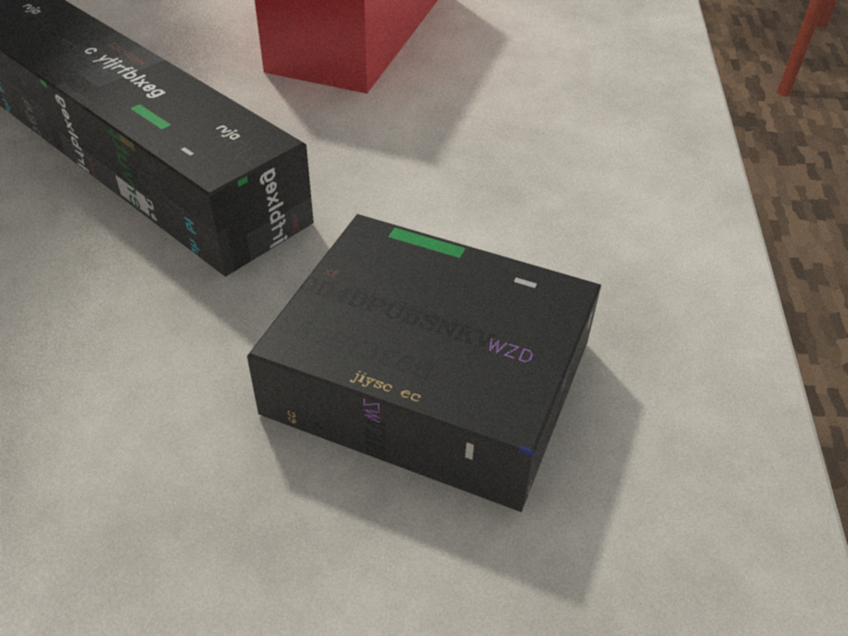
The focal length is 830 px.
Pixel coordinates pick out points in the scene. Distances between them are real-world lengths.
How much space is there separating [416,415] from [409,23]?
10.38 inches

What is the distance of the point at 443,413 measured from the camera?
0.22 meters

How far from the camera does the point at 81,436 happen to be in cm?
24.6

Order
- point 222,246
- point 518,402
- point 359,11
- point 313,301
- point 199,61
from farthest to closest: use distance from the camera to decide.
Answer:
point 199,61, point 359,11, point 222,246, point 313,301, point 518,402

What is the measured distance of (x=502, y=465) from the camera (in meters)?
0.22

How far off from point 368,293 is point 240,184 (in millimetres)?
64

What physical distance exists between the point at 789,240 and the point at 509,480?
139.7 cm

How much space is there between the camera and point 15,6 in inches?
14.06

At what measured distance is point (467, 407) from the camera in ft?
0.72

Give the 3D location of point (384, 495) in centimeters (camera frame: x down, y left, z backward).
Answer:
(5.0, 1.1, -23.4)

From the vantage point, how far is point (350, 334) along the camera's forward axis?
238 millimetres

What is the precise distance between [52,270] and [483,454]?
0.576 feet

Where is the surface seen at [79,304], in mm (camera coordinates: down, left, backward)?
(-5, 118, -284)

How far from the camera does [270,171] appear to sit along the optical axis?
284mm

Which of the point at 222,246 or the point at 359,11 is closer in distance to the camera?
the point at 222,246

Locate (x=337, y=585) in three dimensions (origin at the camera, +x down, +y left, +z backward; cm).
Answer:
(7.0, 2.2, -21.5)

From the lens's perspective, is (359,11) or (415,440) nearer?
(415,440)

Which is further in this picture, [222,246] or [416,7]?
[416,7]

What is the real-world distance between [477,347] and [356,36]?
0.19 m

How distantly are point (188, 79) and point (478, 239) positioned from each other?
0.13 meters

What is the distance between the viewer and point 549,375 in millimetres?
229

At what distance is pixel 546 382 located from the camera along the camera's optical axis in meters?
0.23

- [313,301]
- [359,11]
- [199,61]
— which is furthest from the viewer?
[199,61]
